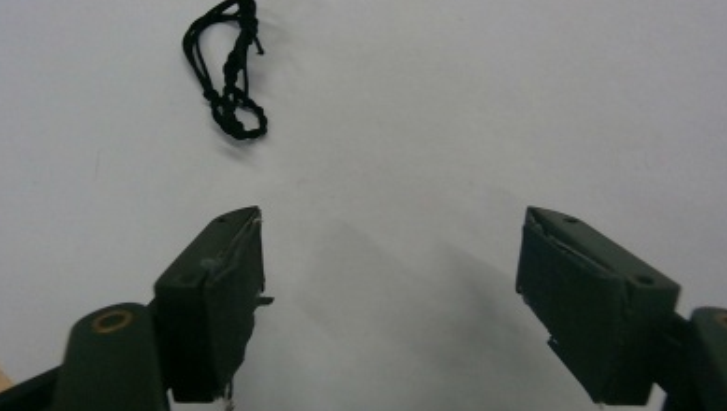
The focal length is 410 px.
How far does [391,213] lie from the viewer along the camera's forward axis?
0.130 m

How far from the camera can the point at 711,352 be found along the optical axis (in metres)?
0.056

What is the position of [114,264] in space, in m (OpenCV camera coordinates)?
(-0.078, 0.018, 0.125)

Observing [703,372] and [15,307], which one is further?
[15,307]

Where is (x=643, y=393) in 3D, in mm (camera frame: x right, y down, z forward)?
(47, 32, 68)

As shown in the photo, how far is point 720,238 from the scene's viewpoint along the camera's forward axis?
0.416 feet

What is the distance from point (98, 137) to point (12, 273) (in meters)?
0.052

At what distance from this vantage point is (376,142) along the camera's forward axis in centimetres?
14.0

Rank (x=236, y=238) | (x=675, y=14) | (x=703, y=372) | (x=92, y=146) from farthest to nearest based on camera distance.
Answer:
(x=675, y=14) → (x=92, y=146) → (x=236, y=238) → (x=703, y=372)

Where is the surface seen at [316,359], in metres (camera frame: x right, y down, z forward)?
(-0.013, 0.044, 0.114)

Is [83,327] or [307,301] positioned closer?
[83,327]

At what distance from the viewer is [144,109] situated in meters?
0.147

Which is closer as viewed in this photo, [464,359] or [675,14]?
[464,359]

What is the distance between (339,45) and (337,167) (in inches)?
2.11

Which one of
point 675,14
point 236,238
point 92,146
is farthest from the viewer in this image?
point 675,14

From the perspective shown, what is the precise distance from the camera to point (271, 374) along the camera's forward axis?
112 mm

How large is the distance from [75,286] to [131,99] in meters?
0.070

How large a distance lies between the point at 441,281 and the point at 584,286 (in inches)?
2.05

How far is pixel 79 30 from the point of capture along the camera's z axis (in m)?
0.163

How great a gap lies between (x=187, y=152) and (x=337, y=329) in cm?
8.0

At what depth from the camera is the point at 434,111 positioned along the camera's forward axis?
0.145 m

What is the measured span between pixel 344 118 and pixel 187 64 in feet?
0.217

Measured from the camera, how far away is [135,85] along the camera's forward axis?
151mm
